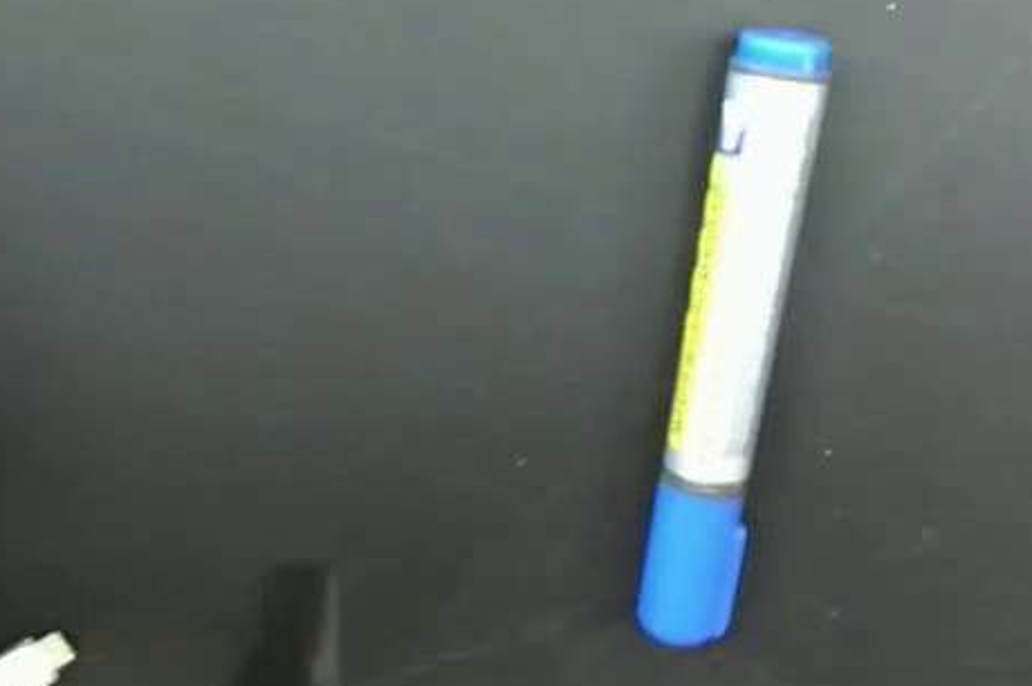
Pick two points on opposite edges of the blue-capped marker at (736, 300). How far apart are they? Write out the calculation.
True size ≈ 12.9 cm
Endpoints: (674, 646), (785, 33)
Size in pixels = √((785 − 674)² + (646 − 33)²) = 623 px
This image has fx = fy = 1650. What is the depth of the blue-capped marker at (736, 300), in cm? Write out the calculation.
Depth = focal length × true size / size in pixels = 1650 × 12.9 / 623 = 34.2 cm
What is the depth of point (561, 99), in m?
0.33
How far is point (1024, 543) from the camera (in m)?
0.36
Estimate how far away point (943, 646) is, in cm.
36.7
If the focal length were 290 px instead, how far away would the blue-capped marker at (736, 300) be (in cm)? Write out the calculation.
Depth = focal length × true size / size in pixels = 290 × 12.9 / 623 = 6.0 cm
